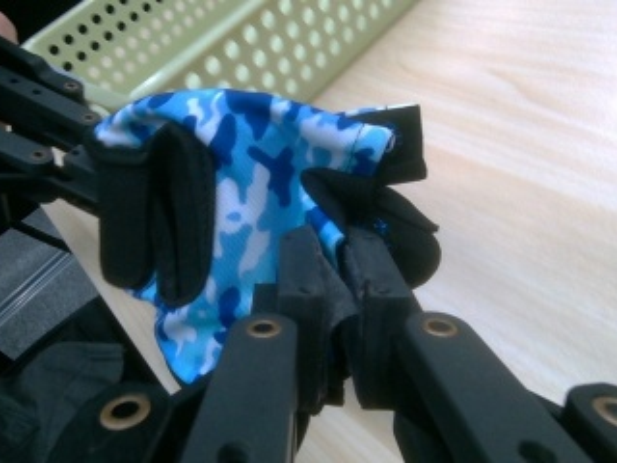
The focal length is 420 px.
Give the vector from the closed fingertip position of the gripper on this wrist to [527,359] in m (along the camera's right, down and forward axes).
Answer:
(0.080, 0.040, 0.049)

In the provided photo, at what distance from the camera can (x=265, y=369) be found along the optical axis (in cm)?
5.8

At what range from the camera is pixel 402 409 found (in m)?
0.072

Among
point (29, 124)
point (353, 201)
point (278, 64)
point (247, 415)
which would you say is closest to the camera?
point (247, 415)

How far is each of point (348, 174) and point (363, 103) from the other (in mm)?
194

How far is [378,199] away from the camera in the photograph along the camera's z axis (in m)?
0.103

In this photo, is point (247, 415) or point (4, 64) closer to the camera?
point (247, 415)

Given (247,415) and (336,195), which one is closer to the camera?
(247,415)

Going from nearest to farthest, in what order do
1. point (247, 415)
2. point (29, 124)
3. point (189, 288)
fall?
point (247, 415), point (189, 288), point (29, 124)

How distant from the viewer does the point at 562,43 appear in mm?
257

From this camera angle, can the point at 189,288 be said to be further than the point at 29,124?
No

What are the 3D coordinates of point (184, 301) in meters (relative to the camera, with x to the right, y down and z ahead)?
(-0.041, 0.023, 0.136)

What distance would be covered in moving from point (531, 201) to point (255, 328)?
0.177m

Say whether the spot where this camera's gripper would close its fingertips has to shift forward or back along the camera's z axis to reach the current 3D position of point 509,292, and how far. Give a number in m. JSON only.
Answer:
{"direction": "forward", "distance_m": 0.066}

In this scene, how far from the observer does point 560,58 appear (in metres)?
0.250

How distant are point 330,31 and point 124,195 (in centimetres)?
20.1

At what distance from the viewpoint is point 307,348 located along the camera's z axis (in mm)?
74

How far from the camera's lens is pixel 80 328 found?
366 millimetres

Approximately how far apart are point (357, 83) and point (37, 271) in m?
1.346

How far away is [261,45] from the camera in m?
0.242

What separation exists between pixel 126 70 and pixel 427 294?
34.1cm

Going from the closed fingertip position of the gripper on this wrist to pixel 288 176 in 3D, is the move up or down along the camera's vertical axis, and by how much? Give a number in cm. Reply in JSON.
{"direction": "up", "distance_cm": 2.2}

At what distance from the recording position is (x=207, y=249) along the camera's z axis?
129 mm

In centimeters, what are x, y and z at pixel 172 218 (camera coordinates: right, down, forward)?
(-4.5, -0.4, 13.5)

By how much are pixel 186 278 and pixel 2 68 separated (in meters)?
0.125

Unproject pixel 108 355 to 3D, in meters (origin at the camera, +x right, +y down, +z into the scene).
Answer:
(-0.162, 0.101, 0.329)

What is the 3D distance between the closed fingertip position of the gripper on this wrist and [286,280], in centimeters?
3.6
